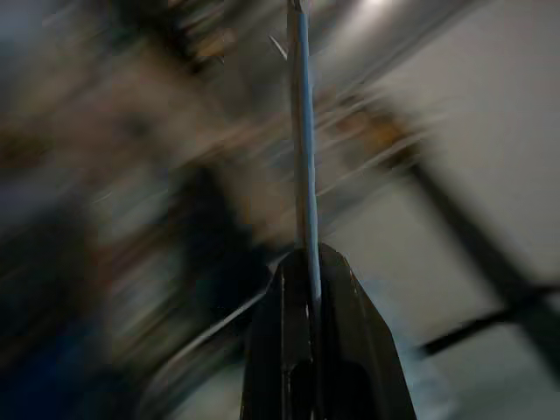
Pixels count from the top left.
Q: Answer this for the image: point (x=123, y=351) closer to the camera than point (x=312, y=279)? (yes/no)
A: No
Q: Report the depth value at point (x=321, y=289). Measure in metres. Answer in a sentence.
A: It's 0.080 metres away.
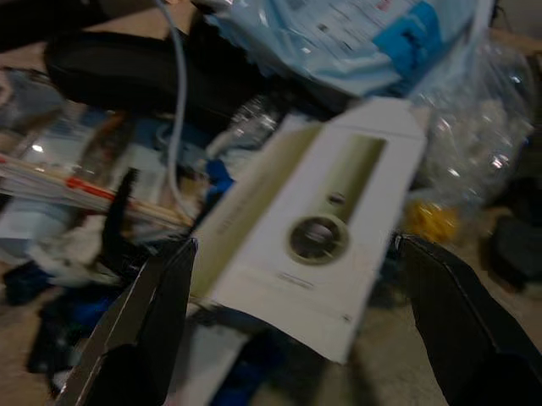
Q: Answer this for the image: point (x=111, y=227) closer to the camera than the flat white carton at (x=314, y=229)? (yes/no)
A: No
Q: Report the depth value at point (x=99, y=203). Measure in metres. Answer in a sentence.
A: It's 0.229 metres away.
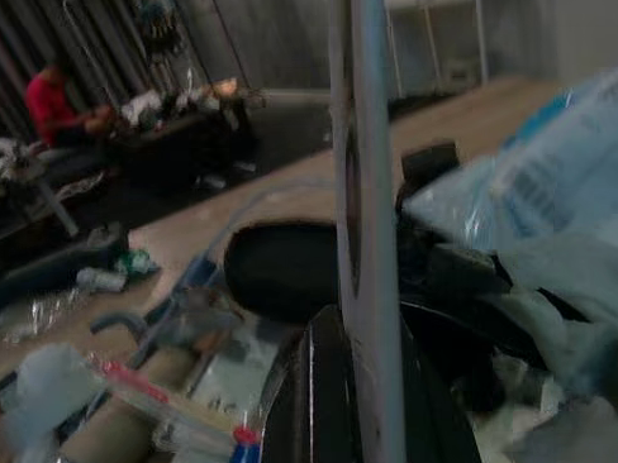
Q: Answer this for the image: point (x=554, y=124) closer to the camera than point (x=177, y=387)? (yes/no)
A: Yes
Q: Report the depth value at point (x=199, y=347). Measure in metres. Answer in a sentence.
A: It's 0.329 metres away.
